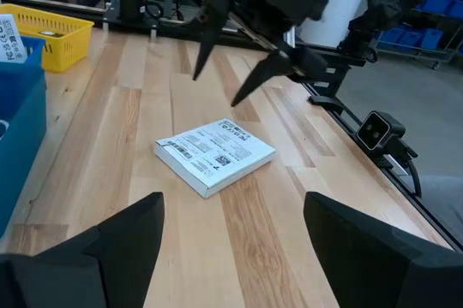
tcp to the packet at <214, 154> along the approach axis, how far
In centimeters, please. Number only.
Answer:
21.4
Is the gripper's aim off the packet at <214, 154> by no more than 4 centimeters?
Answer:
No.
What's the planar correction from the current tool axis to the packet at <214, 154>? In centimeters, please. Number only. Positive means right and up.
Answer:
-0.8, -5.4
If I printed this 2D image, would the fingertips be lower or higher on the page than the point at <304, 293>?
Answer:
Higher.
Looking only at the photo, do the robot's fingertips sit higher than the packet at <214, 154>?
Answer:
No.
